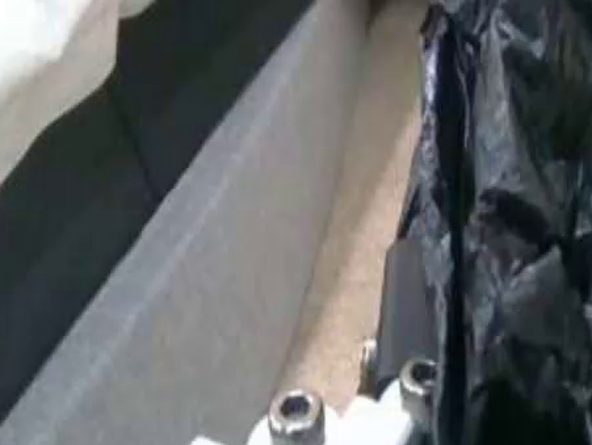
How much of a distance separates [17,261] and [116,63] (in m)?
0.134

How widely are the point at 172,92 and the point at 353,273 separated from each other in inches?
10.56

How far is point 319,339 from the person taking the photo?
0.691 meters

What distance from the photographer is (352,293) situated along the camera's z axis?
721 mm

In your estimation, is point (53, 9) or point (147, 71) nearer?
point (53, 9)

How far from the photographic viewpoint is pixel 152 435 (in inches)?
20.64

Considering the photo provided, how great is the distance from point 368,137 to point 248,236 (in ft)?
1.139

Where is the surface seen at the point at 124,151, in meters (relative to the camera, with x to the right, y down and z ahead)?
(-0.129, -0.041, 0.535)

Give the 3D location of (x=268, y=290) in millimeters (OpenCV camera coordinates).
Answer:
(-24, 51, 653)

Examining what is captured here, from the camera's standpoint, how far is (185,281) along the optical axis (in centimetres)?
55.2

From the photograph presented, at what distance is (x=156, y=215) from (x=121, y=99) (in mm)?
80

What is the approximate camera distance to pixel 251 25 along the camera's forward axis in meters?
0.678

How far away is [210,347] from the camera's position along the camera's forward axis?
0.578 meters

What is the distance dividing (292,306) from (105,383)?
241 millimetres

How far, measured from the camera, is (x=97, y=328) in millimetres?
499

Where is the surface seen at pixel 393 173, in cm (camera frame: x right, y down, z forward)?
(13.0, -4.8, 84.4)

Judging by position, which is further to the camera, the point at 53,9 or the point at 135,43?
the point at 135,43

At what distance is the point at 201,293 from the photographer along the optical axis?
0.568 metres

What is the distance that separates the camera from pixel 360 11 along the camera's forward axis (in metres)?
1.090

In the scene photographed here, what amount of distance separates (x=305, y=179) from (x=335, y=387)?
0.613 ft
